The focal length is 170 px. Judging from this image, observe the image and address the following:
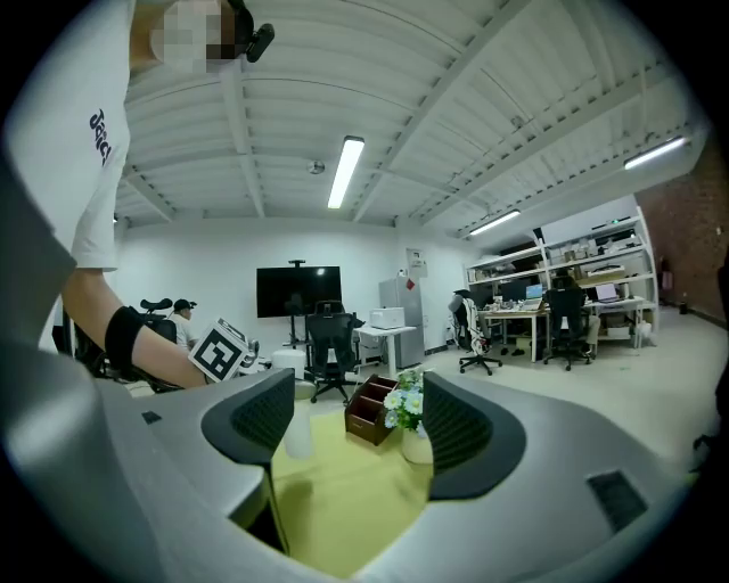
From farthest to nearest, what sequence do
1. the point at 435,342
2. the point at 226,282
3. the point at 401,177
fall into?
the point at 435,342
the point at 226,282
the point at 401,177

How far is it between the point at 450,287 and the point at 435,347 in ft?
4.679

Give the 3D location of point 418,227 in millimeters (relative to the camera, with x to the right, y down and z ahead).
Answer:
(1315, -1349, 3557)

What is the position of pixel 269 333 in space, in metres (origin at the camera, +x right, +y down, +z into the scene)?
(-1.402, 0.703, 2.486)

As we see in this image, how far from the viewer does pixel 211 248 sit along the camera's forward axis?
232.0 centimetres

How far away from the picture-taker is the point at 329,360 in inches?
70.06

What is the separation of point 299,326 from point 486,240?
521.8cm

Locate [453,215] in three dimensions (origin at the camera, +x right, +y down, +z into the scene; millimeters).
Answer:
(2100, -1606, 3357)

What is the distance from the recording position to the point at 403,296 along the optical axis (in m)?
2.704

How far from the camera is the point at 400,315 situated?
213.6cm

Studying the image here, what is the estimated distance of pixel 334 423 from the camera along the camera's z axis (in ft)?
1.386

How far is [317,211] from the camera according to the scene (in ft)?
9.837

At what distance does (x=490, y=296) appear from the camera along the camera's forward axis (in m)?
3.300

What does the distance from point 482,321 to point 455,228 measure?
118.05 inches

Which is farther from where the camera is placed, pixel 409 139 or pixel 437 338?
pixel 437 338

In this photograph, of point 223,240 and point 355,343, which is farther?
point 223,240

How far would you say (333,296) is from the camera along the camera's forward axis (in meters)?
2.493

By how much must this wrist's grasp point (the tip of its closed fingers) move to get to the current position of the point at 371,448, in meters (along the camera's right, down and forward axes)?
(0.037, 0.315, 0.205)

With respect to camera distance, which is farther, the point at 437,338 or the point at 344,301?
the point at 437,338

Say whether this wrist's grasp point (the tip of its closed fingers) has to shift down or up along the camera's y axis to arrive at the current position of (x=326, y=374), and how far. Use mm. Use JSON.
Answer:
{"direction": "down", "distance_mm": 871}

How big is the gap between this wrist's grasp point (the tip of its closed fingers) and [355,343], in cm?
203.7

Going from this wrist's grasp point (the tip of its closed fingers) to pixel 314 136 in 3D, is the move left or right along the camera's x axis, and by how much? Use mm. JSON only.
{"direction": "left", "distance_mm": 470}

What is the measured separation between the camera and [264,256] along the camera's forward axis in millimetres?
2613

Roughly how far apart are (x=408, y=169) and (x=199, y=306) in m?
3.767

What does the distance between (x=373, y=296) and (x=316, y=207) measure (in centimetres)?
193.1

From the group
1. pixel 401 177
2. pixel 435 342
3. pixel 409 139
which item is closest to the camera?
pixel 409 139

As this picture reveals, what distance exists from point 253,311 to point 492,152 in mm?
4146
